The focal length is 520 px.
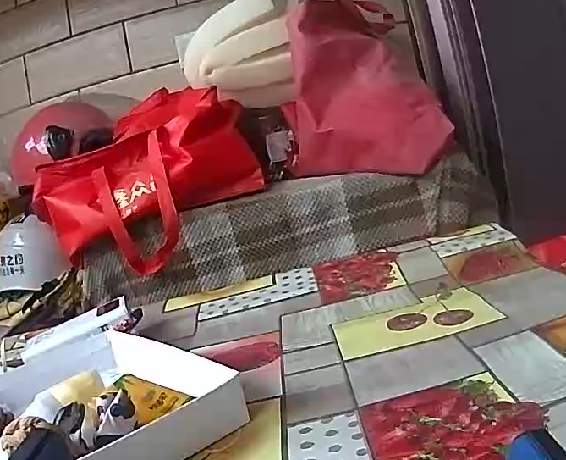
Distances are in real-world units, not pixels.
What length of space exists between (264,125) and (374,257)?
455 millimetres

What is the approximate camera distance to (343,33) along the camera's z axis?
0.877 m

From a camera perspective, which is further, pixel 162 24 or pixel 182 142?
pixel 162 24

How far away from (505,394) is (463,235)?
0.392 metres

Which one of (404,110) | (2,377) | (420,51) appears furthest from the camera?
(420,51)

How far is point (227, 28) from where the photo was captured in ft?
2.988

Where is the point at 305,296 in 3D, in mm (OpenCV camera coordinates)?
(28, 83, 644)

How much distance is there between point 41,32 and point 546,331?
1.270 meters

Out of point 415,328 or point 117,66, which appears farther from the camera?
point 117,66

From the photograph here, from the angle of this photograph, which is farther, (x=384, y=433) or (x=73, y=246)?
(x=73, y=246)

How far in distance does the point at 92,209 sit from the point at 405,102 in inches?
21.84

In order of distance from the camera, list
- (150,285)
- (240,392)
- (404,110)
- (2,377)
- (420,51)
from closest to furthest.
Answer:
(240,392) → (2,377) → (404,110) → (150,285) → (420,51)

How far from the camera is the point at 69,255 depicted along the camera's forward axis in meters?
0.884

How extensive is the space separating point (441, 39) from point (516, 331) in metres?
0.698

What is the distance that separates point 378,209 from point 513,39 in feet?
1.293

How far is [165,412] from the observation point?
35.5 centimetres

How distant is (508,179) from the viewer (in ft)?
2.770

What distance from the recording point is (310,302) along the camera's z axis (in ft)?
2.047

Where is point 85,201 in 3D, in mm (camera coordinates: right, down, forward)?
(-345, -55, 869)

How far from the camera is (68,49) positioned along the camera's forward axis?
3.824ft

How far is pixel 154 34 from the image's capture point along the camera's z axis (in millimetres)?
1169

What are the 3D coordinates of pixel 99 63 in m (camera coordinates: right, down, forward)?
(-0.443, -0.412, 1.173)

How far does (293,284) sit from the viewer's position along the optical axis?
26.85 inches
